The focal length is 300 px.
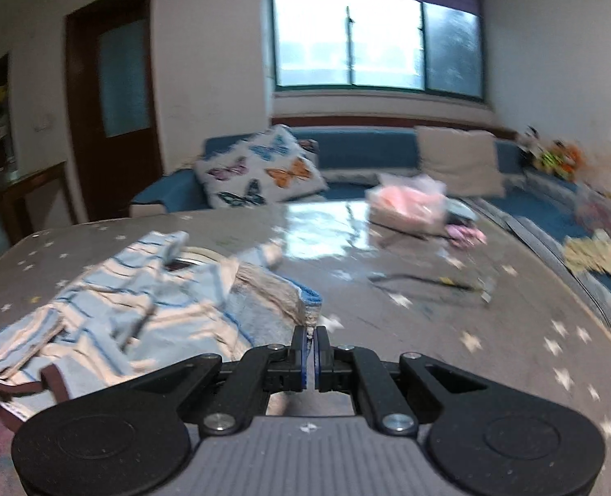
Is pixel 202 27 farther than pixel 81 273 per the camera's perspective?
Yes

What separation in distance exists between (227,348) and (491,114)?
311.1 cm

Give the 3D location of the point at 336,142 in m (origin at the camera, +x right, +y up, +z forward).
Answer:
(0.191, 0.661, 1.821)

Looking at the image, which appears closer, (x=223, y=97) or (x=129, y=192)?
(x=223, y=97)

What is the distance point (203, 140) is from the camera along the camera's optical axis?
6.358ft

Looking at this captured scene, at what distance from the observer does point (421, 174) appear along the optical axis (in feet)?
6.058

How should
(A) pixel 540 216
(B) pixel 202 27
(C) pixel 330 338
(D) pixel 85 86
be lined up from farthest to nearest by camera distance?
(D) pixel 85 86
(B) pixel 202 27
(A) pixel 540 216
(C) pixel 330 338

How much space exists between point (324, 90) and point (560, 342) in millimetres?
2529

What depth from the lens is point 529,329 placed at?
257 mm

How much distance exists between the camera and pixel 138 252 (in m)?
0.456

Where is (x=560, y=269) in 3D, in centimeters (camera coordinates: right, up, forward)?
(108.5, -7.6, 95.6)

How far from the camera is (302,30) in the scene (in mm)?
2187

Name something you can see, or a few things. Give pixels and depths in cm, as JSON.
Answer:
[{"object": "blue sofa", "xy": [362, 148], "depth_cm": 183.7}, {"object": "butterfly cushion", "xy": [259, 173], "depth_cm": 155.3}, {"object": "pink bag", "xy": [407, 202], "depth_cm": 47.3}]

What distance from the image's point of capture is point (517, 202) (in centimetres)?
159.5

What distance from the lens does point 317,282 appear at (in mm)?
367

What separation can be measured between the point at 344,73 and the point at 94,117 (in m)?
2.206

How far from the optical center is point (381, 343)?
26.8 cm

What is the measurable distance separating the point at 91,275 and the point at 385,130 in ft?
6.044
